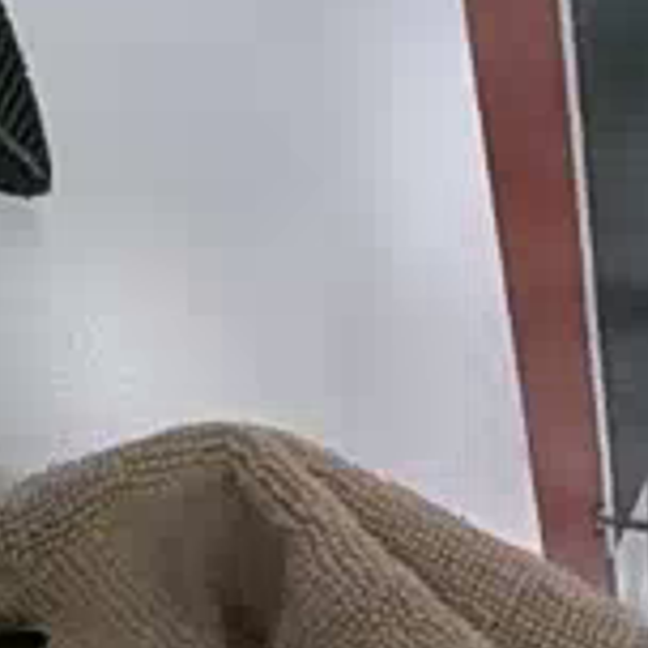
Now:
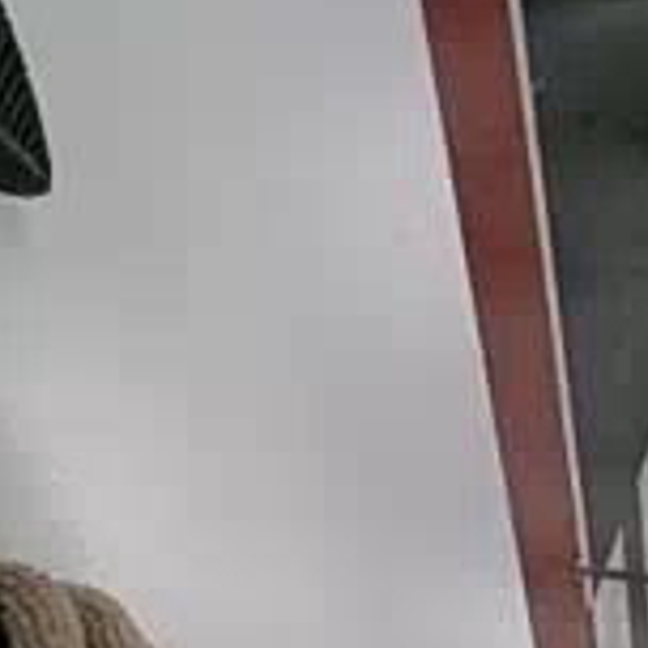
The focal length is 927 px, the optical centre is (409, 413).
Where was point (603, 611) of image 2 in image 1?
[624, 562]
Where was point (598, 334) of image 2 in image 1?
[631, 283]
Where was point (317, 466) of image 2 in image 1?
[312, 357]
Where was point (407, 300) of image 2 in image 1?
[416, 194]
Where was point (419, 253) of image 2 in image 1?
[431, 146]
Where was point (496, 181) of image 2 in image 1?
[532, 121]
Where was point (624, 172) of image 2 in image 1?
out of view
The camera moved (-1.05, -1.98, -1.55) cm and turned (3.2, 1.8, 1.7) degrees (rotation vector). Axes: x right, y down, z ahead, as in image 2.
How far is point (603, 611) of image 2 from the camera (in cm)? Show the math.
Match in image 1: (624, 562)
Lens distortion: small
Without the rotation = (624, 562) rotated by (-3.2, -1.8, -1.7) degrees = (601, 608)
Parallax in y = 608 - 611 = -3 px, too small to triangulate
Depth by eye ~ 414.6 cm
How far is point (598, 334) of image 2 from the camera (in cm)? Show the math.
Match in image 1: (631, 283)
Lens distortion: small
Without the rotation = (631, 283) rotated by (-3.2, -1.8, -1.7) degrees = (596, 330)
Parallax in y = 330 - 334 = -4 px, too small to triangulate
Depth by eye ~ 398.8 cm
